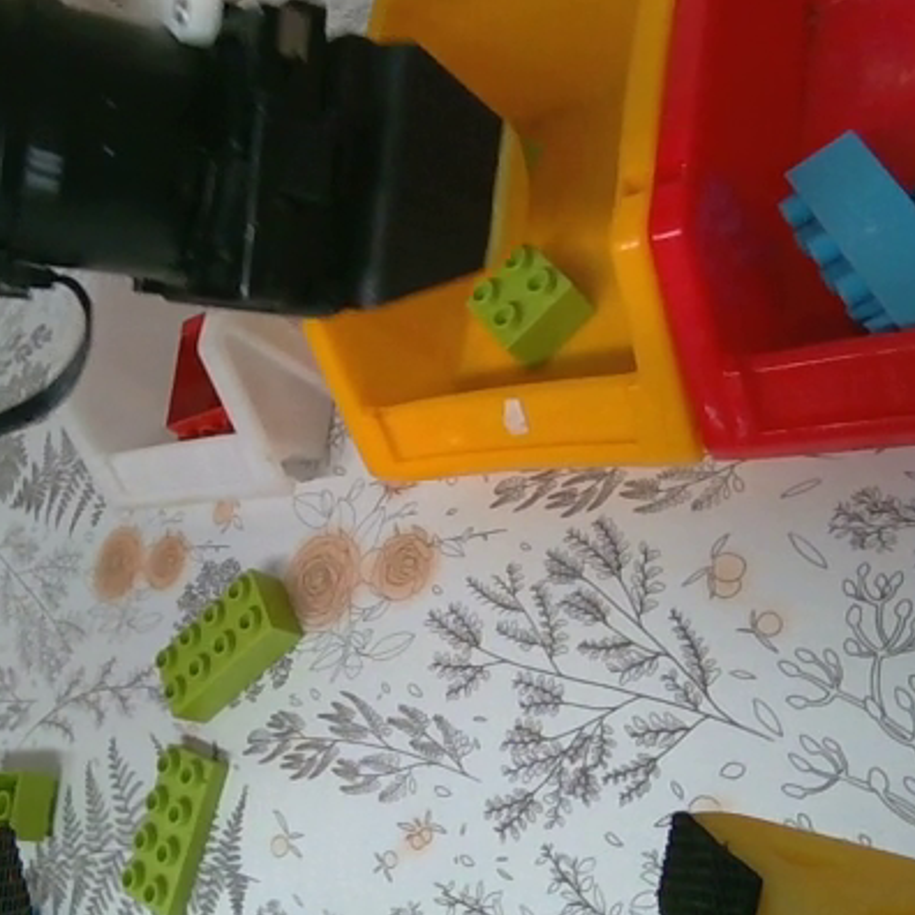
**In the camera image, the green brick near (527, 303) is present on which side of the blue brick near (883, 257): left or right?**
left

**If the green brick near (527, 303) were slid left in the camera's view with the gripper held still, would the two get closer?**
yes

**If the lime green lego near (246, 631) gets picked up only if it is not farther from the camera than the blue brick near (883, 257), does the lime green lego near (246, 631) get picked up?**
no

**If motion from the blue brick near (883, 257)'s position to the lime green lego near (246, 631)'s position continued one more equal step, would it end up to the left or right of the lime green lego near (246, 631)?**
left

